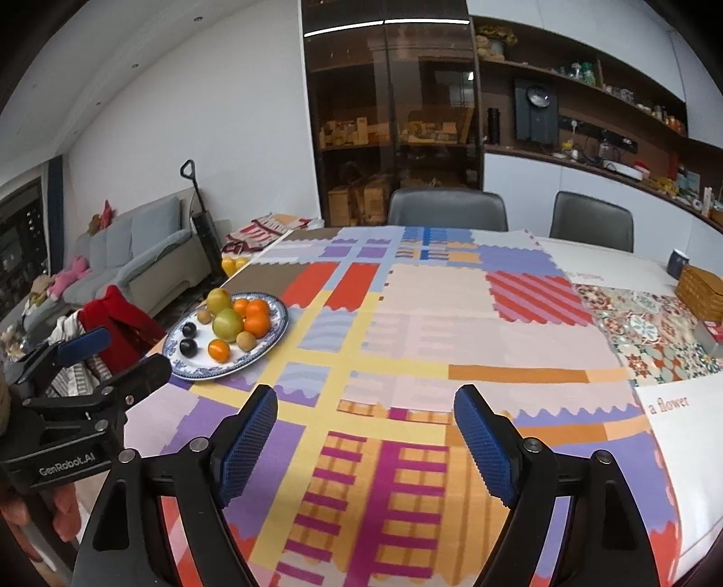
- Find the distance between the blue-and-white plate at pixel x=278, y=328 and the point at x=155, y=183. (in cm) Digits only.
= 255.2
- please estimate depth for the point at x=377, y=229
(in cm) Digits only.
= 76.8
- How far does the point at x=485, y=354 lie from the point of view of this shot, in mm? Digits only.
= 327
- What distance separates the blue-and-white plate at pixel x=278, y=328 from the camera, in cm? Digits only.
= 38.6
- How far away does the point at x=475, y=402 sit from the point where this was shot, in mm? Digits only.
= 98
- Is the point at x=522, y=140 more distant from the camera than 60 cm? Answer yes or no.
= yes
